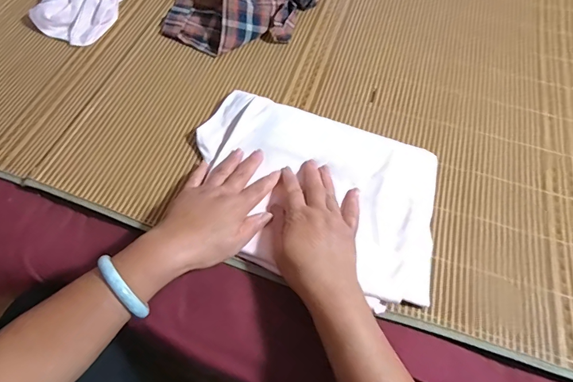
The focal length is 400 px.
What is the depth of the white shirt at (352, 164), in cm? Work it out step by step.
Edge pixels: (214, 111), (429, 303)
True size ~ 35.8 cm
Apparent size = sqrt((429 - 214)**2 + (303 - 111)**2) = 288 px
Depth = focal length * true size / apparent size = 400 * 35.8 / 288 = 49.7 cm
